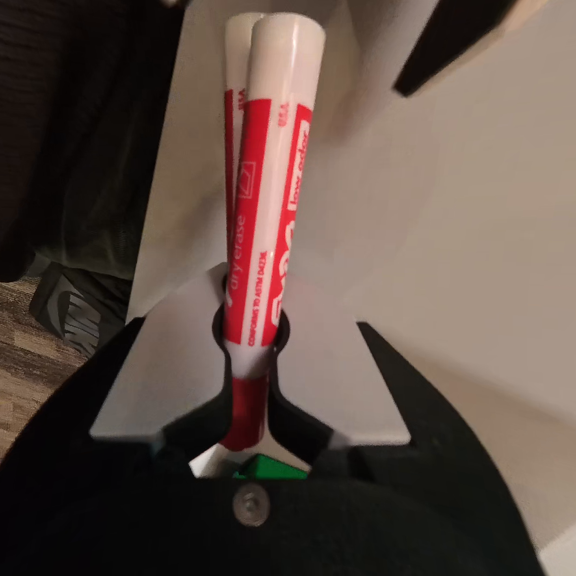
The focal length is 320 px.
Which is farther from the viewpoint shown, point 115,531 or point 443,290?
point 443,290

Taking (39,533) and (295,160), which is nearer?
(39,533)

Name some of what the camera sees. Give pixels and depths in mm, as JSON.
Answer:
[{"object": "red cap", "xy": [244, 411], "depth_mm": 98}, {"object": "marker", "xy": [267, 153], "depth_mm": 78}]

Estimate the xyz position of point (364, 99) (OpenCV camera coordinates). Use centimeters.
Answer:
(3.5, -8.9, 15.5)

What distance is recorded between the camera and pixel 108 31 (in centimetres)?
15.9

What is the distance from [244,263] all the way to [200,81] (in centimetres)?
11.7

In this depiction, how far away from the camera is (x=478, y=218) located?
180 millimetres

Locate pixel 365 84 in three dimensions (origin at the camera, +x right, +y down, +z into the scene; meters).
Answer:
(0.035, -0.094, 0.152)

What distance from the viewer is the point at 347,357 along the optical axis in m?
0.086

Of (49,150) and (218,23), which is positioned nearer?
(218,23)

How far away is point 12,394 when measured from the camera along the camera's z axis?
1178 millimetres

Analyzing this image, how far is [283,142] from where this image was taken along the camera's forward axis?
0.257ft

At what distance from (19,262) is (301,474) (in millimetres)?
299

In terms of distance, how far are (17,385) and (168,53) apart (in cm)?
150.8

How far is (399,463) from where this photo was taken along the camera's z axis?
0.209 ft

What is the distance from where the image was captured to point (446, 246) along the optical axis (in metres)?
0.186

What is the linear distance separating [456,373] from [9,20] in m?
0.304

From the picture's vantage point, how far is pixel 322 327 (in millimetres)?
96
